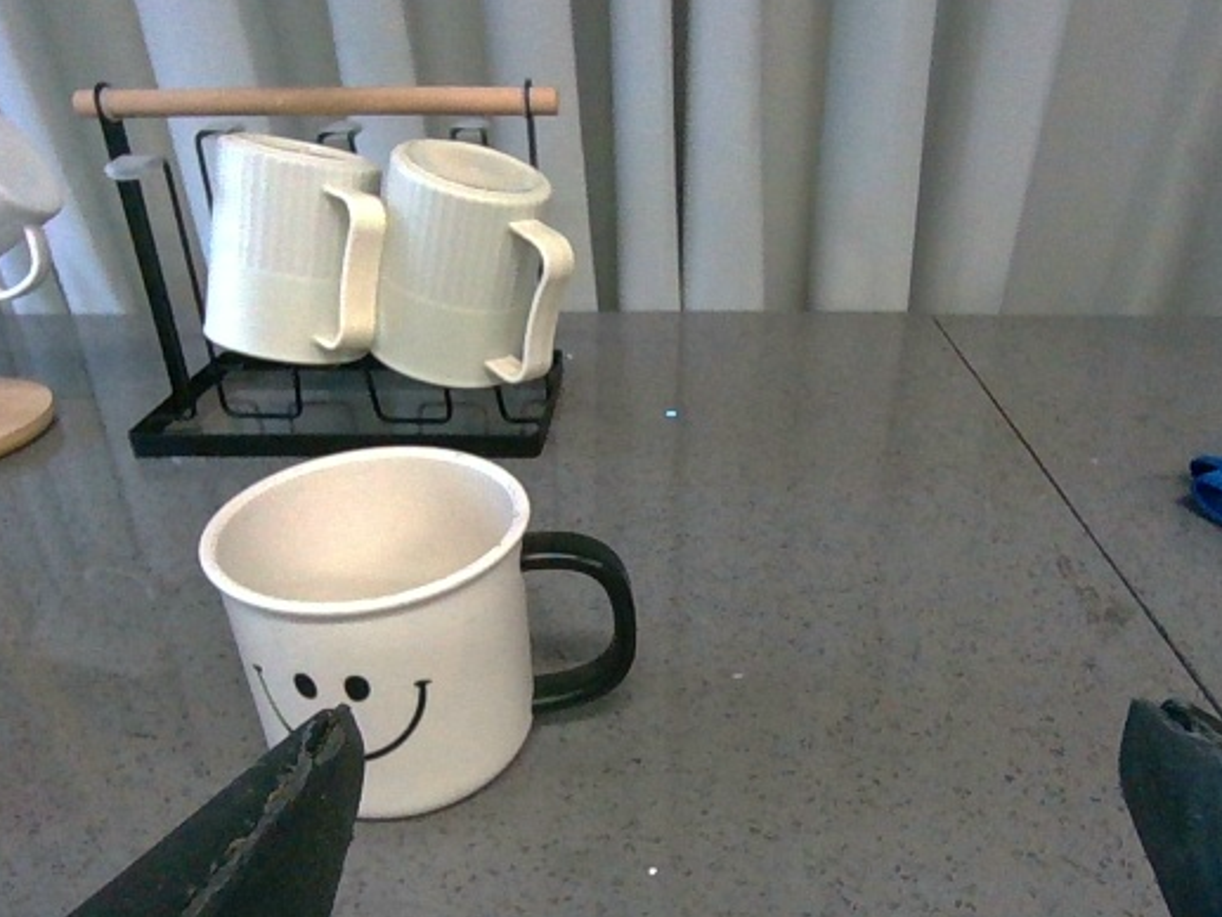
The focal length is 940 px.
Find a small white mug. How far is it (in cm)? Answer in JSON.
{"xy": [296, 213], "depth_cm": 43.5}
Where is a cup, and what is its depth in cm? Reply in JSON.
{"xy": [365, 568], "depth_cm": 32.2}
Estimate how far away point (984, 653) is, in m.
0.361
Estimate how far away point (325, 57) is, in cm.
65.4
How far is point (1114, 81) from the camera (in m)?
0.660
